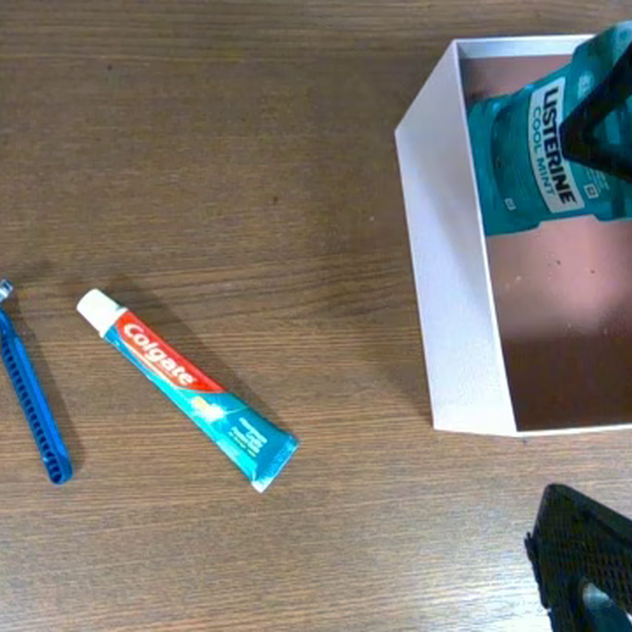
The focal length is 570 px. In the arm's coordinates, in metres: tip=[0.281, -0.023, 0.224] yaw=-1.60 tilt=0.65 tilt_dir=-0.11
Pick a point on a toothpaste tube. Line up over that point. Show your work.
Toothpaste tube: pixel (248, 438)
Where the gripper would land: (236, 455)
Gap right in the image ≈ 0.007 m
Gap up in the image ≈ 0.009 m
Image right, in the arm's axes = (cos(yaw), sin(yaw)) = (cos(-1.60), sin(-1.60)) = (-0.029, -1.000)
Image up, in the arm's axes = (-sin(yaw), cos(yaw)) = (1.000, -0.029)
Move = gap right × image right + gap up × image up = 0.007 × (-0.029, -1.000) + 0.009 × (1.000, -0.029) = (0.009, -0.007) m
Target = tip + move = (0.281, -0.023) + (0.009, -0.007) = (0.290, -0.030) m
Length of the move = √(0.009² + (-0.007)²) = 0.011 m
Already lined up (within 0.02 m)? 0.011 < 0.02, so yes
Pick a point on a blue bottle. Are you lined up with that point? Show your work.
Blue bottle: pixel (539, 186)
Where the gripper would land: (236, 455)
Gap right in the image ≈ 0.135 m
Gap up in the image ≈ 0.124 m
Image right, in the arm's axes = (cos(yaw), sin(yaw)) = (cos(-1.60), sin(-1.60)) = (-0.029, -1.000)
Image up, in the arm's axes = (-sin(yaw), cos(yaw)) = (1.000, -0.029)
Move = gap right × image right + gap up × image up = 0.135 × (-0.029, -1.000) + 0.124 × (1.000, -0.029) = (0.120, -0.139) m
Target = tip + move = (0.281, -0.023) + (0.120, -0.139) = (0.401, -0.162) m
Length of the move = √(0.120² + (-0.139)²) = 0.184 m
Lined up (within 0.02 m)? 0.184 ≥ 0.02, so no
